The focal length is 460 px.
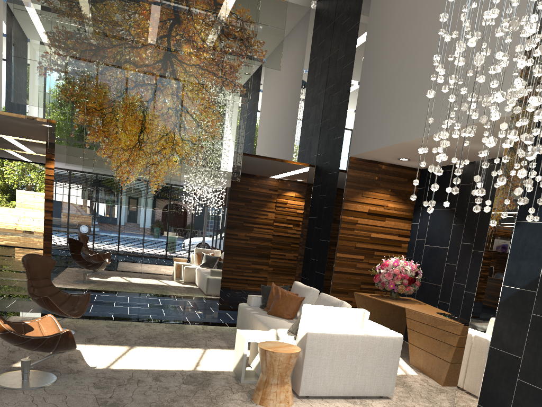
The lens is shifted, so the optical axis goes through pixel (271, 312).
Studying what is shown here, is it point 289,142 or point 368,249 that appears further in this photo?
point 289,142

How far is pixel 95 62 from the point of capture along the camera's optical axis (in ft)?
20.3

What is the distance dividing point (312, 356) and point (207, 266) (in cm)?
435

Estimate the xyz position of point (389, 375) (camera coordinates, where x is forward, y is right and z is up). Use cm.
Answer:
(455, 118, -62)

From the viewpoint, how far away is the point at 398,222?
7.53 m

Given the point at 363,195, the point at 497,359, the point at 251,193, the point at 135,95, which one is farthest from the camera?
the point at 251,193

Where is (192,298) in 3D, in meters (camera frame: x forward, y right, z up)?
(8.17, -1.40, 0.27)

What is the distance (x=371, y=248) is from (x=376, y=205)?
69 cm

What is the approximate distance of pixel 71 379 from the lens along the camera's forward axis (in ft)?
13.6

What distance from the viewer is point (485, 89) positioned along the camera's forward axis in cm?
439

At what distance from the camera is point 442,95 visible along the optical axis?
499cm

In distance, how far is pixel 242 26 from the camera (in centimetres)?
665

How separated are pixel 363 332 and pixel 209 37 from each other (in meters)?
4.99

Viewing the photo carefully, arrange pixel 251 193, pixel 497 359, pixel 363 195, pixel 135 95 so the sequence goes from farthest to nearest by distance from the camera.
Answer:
pixel 251 193 > pixel 363 195 > pixel 135 95 > pixel 497 359

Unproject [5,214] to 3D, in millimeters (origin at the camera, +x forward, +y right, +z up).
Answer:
(15018, -8735, 3234)

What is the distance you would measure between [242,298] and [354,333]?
19.6ft

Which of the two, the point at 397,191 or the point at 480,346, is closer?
the point at 480,346

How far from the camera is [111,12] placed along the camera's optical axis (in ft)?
20.1

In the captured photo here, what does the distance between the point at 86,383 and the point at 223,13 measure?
5.58 m

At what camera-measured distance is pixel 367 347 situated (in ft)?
14.4

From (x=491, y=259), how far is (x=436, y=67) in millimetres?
2036

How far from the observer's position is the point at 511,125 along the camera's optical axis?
4.05 m

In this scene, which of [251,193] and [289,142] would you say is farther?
[251,193]
